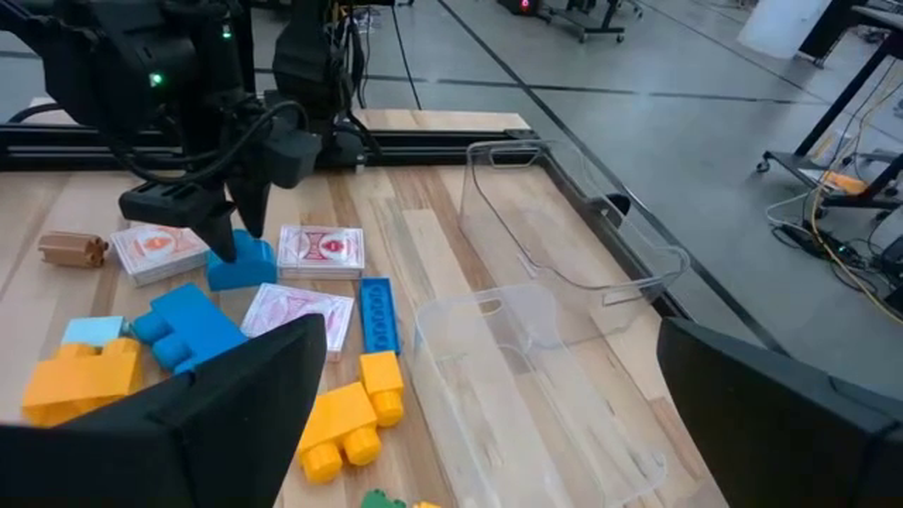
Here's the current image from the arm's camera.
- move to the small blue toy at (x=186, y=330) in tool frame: Left 23.4 centimetres, down 13.9 centimetres, forward 24.3 centimetres
